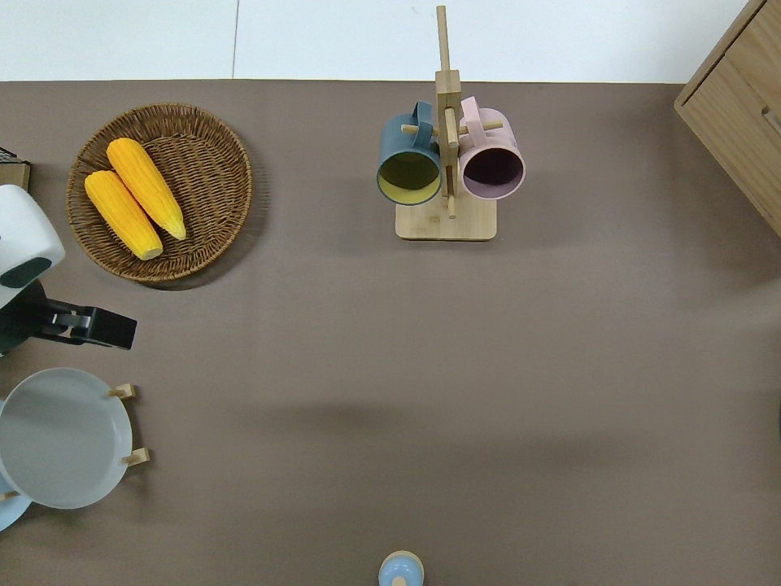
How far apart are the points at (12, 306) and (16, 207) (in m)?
0.079
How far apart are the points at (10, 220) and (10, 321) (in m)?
0.083
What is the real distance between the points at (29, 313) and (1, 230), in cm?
8.3
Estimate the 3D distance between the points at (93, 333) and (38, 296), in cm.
4.8
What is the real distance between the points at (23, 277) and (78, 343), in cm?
12.0
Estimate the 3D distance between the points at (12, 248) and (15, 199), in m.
0.040
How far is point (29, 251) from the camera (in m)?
0.392
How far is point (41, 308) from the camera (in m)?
0.455
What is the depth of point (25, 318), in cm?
44.1
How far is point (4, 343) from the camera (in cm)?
43.7
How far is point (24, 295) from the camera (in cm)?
43.7
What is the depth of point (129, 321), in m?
0.519
